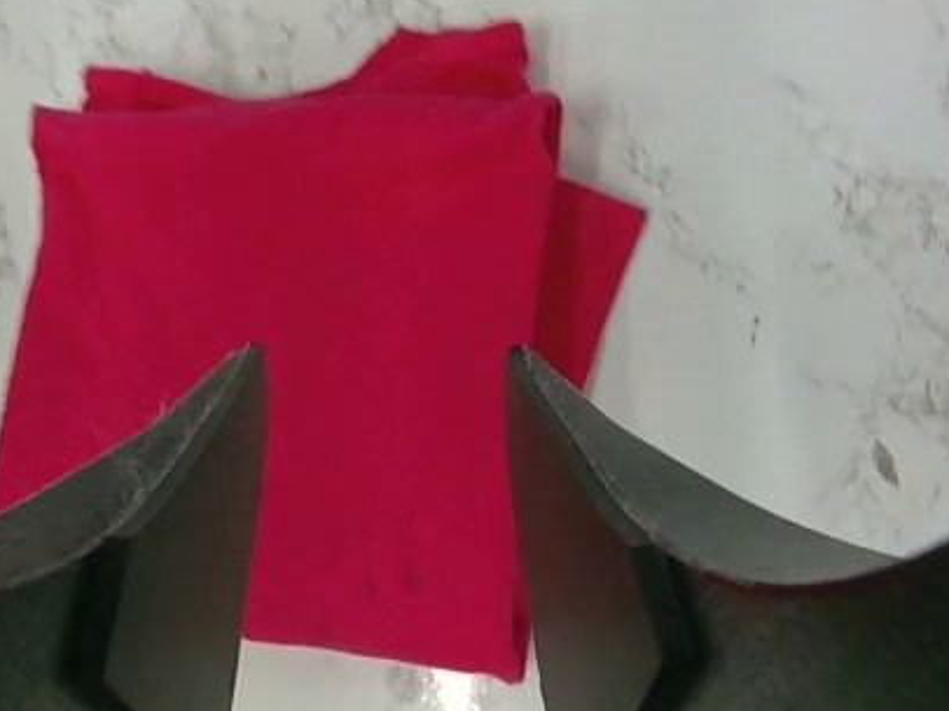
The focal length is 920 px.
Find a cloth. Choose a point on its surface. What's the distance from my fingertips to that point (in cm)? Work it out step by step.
Where the fingertips would meet: pixel (383, 378), depth ≈ 14.9 cm
Cloth: pixel (365, 225), depth ≈ 33.5 cm
Ahead = object depth - fingertip depth = 33.5 - 14.9 = 18.6 cm
Right of the fingertips ≈ -0.9 cm
Down from the fingertips ≈ -3.0 cm
Distance = sqrt(ahead^2 + right^2 + down^2) = sqrt(18.6^2 + (-0.9)^2 + (-3.0)^2) = 18.9 cm
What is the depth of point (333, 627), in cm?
31.4
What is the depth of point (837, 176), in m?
0.305
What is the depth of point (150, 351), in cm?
36.8
